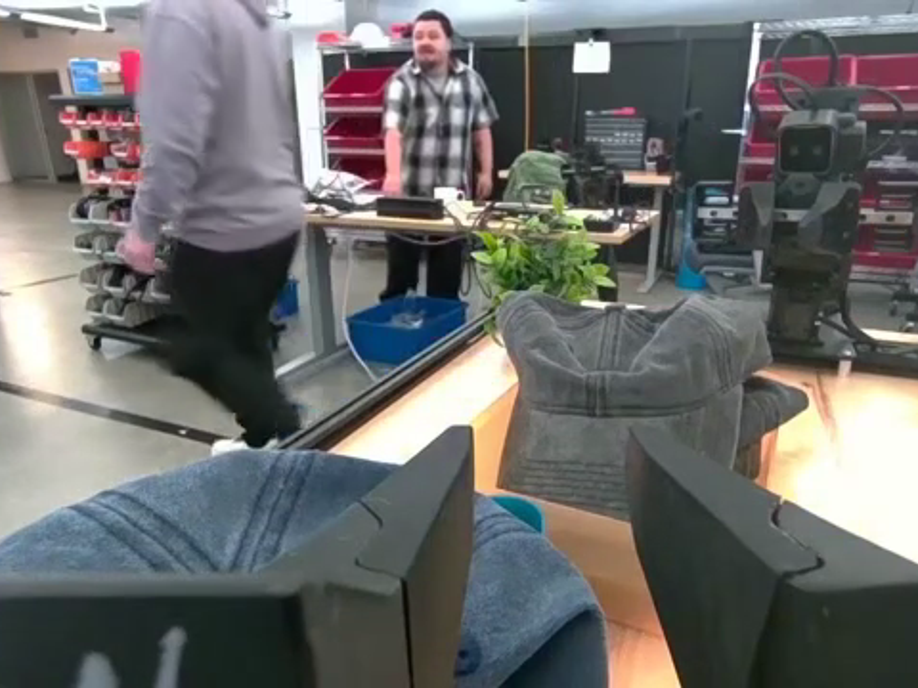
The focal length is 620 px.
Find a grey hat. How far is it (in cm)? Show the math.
Location: (626, 369)
Edges: (517, 403), (800, 410)
Size in the image = √((800 - 517)² + (410 - 403)²) = 283 px
Real size ≈ 18.5 cm
Depth = focal length × real size / size in the image = 620 × 18.5 / 283 = 40.5 cm
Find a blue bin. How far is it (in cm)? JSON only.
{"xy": [383, 343], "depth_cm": 299.0}
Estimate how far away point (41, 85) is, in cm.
490.4
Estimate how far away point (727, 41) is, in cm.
393.8
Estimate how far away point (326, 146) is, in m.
4.994
